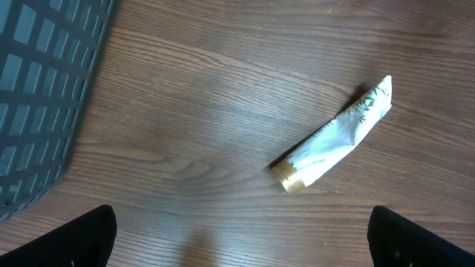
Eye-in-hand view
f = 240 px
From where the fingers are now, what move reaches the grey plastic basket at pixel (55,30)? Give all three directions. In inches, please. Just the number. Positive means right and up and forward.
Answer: [-6.1, 2.4, 5.8]
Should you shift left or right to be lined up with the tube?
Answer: right
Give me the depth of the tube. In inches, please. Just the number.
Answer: 13.5
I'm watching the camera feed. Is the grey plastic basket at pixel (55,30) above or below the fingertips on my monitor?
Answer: above
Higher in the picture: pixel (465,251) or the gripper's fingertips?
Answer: the gripper's fingertips
